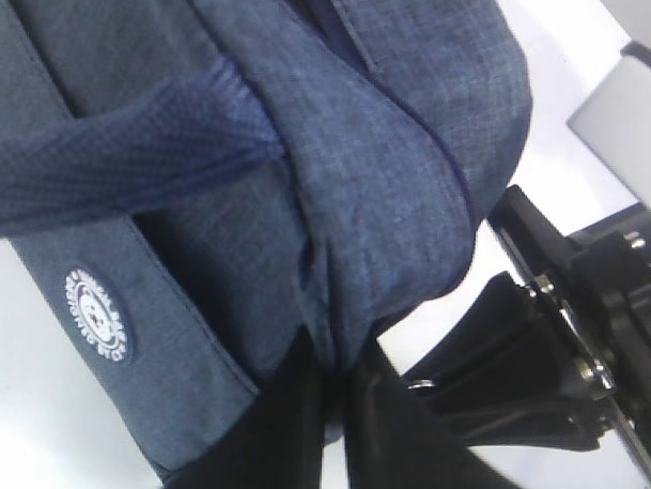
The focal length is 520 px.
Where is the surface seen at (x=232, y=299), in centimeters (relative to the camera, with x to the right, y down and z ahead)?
(-2.2, 1.3, 12.3)

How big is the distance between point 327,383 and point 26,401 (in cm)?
18.0

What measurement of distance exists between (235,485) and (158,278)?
3.25 inches

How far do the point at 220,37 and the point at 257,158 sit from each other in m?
0.023

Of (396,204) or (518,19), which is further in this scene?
(518,19)

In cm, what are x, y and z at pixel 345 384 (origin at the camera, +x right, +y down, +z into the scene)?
(0.4, 2.5, 9.6)

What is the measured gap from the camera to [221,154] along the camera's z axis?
96 mm

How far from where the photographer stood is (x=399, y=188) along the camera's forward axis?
0.102 meters

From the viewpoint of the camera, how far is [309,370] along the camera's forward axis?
0.096m

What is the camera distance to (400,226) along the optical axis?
102 millimetres

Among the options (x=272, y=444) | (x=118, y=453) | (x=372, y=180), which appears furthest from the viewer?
(x=118, y=453)

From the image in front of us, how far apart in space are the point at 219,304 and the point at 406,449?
2.64 inches

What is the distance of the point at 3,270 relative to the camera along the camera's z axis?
23.7 cm

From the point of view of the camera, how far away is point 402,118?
4.17 inches

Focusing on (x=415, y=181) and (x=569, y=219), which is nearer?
(x=415, y=181)

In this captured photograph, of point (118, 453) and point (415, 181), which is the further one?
point (118, 453)

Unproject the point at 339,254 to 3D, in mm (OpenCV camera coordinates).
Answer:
(3, 2, 95)

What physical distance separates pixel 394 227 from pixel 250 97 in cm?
3.6

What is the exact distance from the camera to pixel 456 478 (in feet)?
0.216

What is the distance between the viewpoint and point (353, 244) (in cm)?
9.6

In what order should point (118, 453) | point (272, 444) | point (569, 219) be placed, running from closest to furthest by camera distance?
point (272, 444)
point (118, 453)
point (569, 219)

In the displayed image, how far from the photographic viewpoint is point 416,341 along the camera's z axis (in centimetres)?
31.3

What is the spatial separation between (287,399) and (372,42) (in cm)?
7.1
